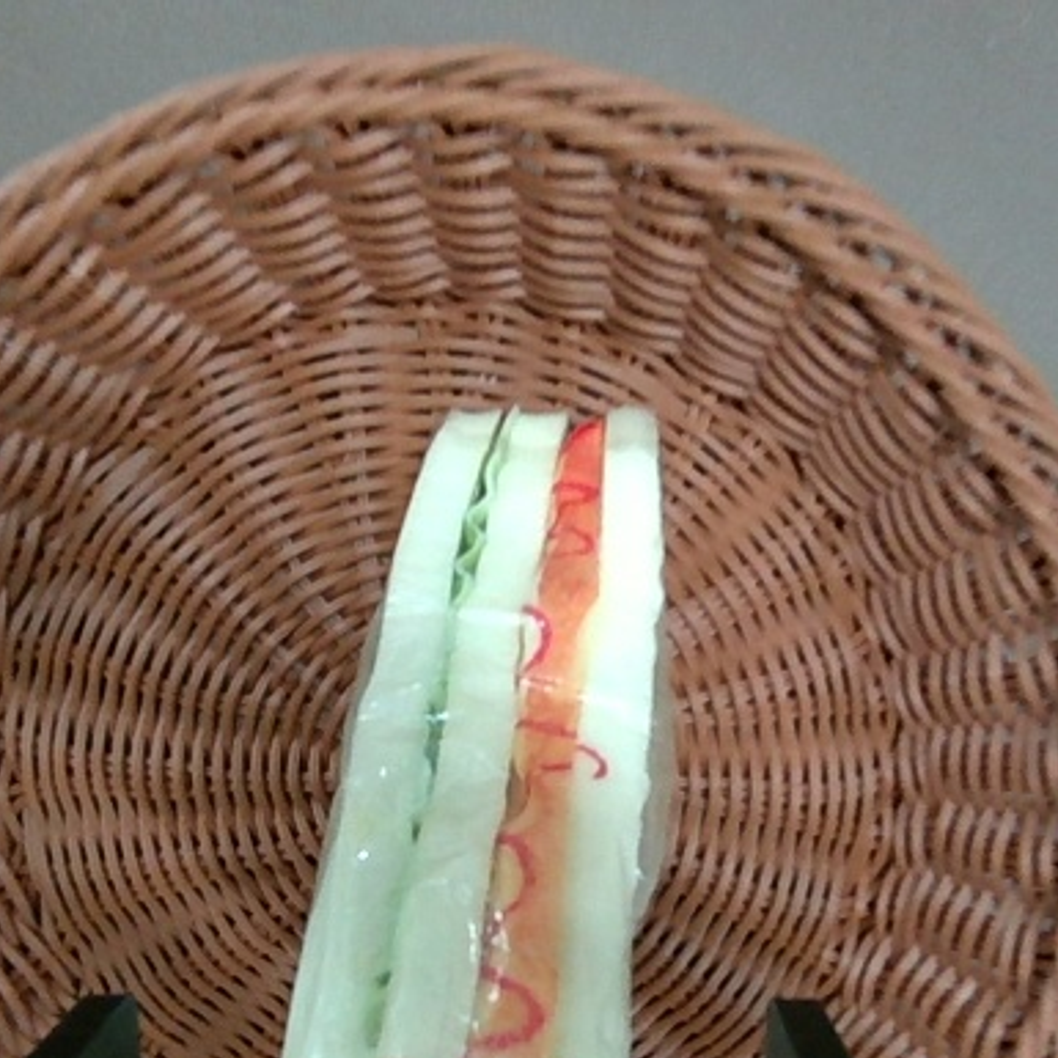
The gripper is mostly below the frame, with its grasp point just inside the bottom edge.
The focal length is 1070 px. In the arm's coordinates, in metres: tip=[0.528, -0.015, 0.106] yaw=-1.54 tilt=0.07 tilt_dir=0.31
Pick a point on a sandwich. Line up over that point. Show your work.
Sandwich: pixel (493, 798)
Spot straight below the gripper: (461, 1014)
Error right in the image ~ 0.005 m
Error up in the image ~ 0.032 m
Image right, in the arm's axes = (cos(yaw), sin(yaw)) = (cos(-1.54), sin(-1.54)) = (0.031, -1.000)
Image up, in the arm's axes = (-sin(yaw), cos(yaw)) = (1.000, 0.031)
Move = error right * image right + error up * image up = 0.005 * (0.031, -1.000) + 0.032 * (1.000, 0.031) = (0.032, -0.004) m
Goal = tip + move = (0.528, -0.015) + (0.032, -0.004) = (0.560, -0.019) m
Distance to move = sqrt(0.032**2 + (-0.004)**2) = 0.032 m
Lined up before the move (within 0.02 m)? 0.032 >= 0.02, so no
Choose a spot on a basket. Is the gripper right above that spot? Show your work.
Basket: pixel (15, 633)
Spot straight below the gripper: (461, 1014)
Error right in the image ~ -0.116 m
Error up in the image ~ 0.054 m
Image right, in the arm's axes = (cos(yaw), sin(yaw)) = (cos(-1.54), sin(-1.54)) = (0.031, -1.000)
Image up, in the arm's axes = (-sin(yaw), cos(yaw)) = (1.000, 0.031)
Move = error right * image right + error up * image up = -0.116 * (0.031, -1.000) + 0.054 * (1.000, 0.031) = (0.050, 0.118) m
Goal = tip + move = (0.528, -0.015) + (0.050, 0.118) = (0.578, 0.103) m
Distance to move = sqrt(0.050**2 + 0.118**2) = 0.128 m
Lined up (within 0.02 m)? 0.128 >= 0.02, so no
